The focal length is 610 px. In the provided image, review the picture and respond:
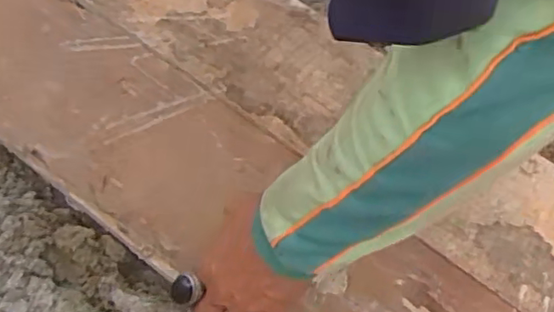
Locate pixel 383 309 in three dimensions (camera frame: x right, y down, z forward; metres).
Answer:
(0.104, 0.150, 0.583)

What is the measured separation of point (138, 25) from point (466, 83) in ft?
1.96

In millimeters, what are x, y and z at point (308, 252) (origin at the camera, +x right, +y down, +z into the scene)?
(22, 67, 423)

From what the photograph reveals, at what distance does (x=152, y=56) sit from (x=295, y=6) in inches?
7.56

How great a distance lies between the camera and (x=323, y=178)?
375 mm

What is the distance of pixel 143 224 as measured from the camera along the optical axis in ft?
2.07

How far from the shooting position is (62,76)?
74.8 cm

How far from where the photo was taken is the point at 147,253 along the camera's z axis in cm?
60.8

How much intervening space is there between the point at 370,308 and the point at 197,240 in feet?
0.61

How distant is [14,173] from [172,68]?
0.22 meters

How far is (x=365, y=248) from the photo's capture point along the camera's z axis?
407 mm

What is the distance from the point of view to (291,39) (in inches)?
30.62

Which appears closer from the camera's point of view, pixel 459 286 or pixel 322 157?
pixel 322 157

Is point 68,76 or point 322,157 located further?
point 68,76

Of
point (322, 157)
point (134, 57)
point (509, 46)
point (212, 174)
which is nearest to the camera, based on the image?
point (509, 46)

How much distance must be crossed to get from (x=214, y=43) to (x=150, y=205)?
0.23m

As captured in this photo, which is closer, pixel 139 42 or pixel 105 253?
pixel 105 253

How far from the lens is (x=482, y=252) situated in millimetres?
631

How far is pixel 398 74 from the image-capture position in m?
0.29

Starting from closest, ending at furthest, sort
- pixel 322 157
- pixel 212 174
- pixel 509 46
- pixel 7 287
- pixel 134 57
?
1. pixel 509 46
2. pixel 322 157
3. pixel 7 287
4. pixel 212 174
5. pixel 134 57

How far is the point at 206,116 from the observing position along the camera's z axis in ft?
2.33

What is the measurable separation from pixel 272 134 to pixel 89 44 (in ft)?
0.87

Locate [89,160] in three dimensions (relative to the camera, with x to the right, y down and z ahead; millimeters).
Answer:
(-202, 6, 672)
